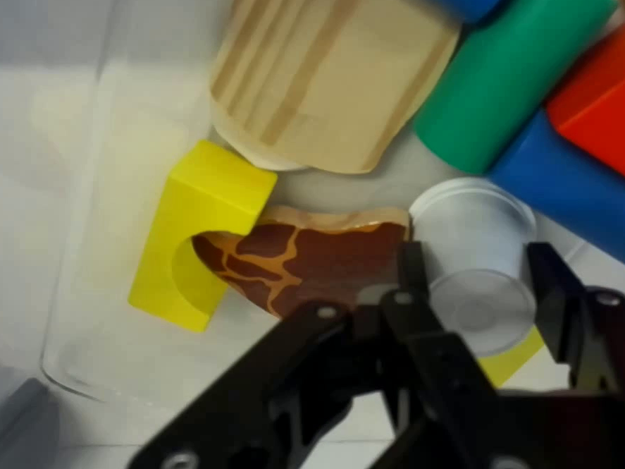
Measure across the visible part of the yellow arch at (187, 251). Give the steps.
True size: about 6.5 cm
Opposite edges: (157, 316), (233, 154)
Size in the image = sqrt((233 - 157)^2 + (316 - 154)^2) = 179 px
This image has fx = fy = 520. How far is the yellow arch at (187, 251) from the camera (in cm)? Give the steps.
Depth = focal length * true size / size in the image = 520 * 6.5 / 179 = 18.9 cm
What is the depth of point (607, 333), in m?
0.105
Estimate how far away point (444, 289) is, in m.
0.151
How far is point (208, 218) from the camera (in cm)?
16.4
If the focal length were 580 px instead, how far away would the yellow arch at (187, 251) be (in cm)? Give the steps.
Depth = focal length * true size / size in the image = 580 * 6.5 / 179 = 21.1 cm
